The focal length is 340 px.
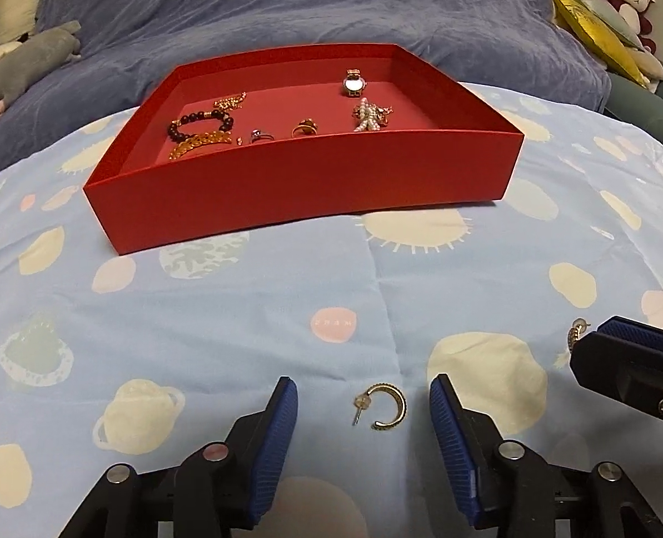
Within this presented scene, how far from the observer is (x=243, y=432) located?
85mm

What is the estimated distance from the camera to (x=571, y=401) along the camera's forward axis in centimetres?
11.5

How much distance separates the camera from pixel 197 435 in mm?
111

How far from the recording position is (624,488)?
0.044 metres

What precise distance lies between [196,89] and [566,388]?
0.405 metres

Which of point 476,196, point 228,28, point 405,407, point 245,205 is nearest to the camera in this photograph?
point 405,407

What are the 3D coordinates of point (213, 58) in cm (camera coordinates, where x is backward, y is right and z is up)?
(-29.9, -12.8, 22.3)

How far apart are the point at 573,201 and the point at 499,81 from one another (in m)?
0.754

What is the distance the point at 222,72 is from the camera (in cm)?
31.3

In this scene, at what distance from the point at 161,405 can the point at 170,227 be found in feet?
0.308

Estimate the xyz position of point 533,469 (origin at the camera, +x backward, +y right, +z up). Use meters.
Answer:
(-0.059, 0.045, -0.045)

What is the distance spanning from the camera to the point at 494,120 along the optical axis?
0.188 m

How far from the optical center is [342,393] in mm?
123

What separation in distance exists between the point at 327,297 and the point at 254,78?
29.0cm

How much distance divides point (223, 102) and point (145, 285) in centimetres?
23.6

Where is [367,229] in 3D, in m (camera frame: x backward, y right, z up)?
(-0.185, 0.019, 0.022)

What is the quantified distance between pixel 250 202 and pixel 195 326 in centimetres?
6.7

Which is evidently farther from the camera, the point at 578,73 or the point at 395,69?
the point at 578,73

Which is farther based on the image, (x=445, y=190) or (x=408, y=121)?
(x=408, y=121)

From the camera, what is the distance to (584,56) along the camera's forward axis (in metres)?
0.810

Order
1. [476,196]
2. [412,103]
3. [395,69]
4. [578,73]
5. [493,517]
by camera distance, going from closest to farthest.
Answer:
[493,517] → [476,196] → [412,103] → [395,69] → [578,73]

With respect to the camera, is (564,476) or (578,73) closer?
(564,476)

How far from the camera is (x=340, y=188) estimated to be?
0.176 meters
